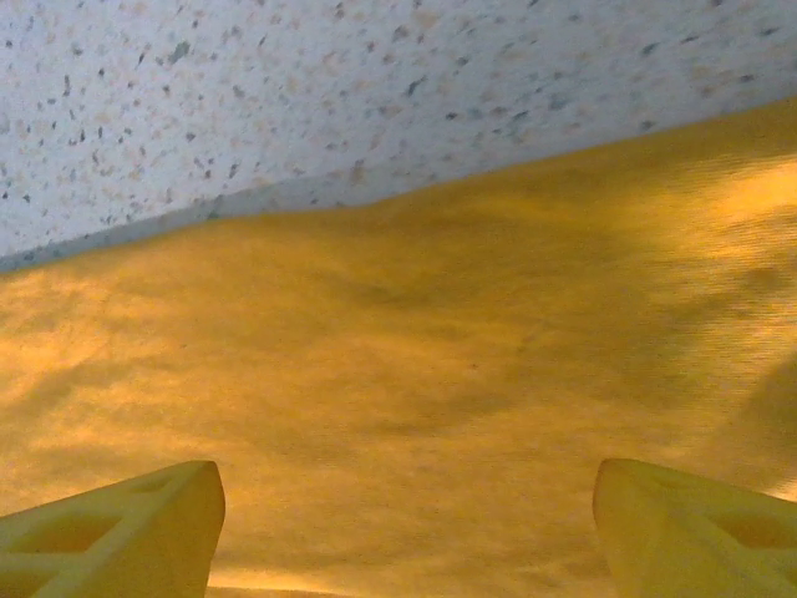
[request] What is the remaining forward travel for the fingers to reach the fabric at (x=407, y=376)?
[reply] The fabric at (x=407, y=376): 3.6 cm.
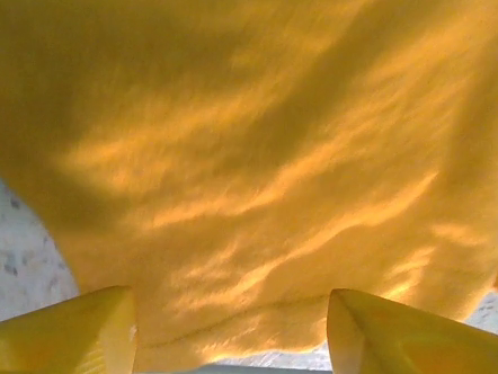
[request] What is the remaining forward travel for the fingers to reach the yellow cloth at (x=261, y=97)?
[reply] The yellow cloth at (x=261, y=97): 2.1 cm.
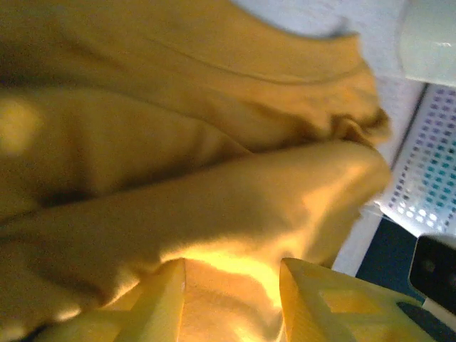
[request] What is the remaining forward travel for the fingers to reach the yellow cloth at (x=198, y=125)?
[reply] The yellow cloth at (x=198, y=125): 2.0 cm.
